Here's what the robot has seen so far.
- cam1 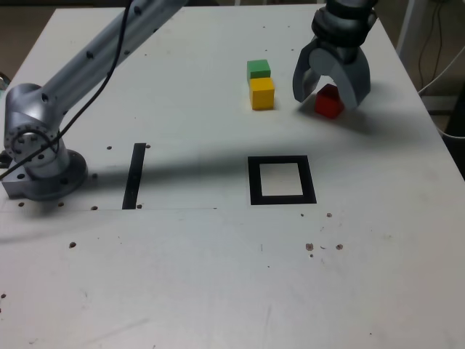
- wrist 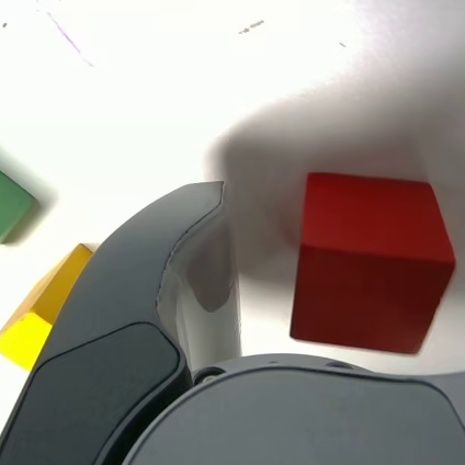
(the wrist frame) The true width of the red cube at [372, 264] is 3.9 centimeters.
